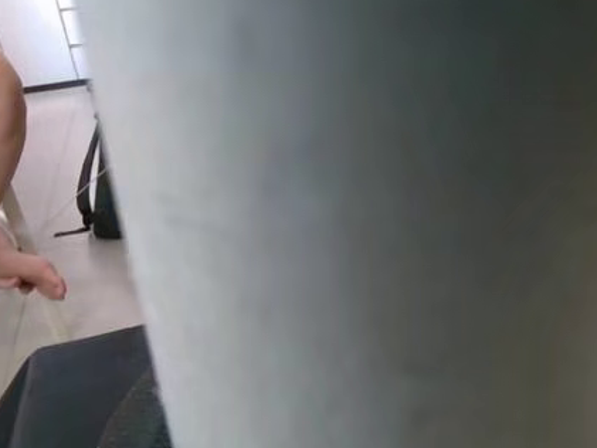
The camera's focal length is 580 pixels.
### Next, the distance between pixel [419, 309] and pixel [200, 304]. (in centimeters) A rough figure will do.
2 cm.

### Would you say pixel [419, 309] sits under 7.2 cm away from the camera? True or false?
True.

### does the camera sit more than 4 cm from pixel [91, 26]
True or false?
True.

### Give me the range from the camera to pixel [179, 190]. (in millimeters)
52 mm.

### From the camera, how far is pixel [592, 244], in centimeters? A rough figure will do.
5 cm.

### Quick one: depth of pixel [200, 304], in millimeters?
56 mm.

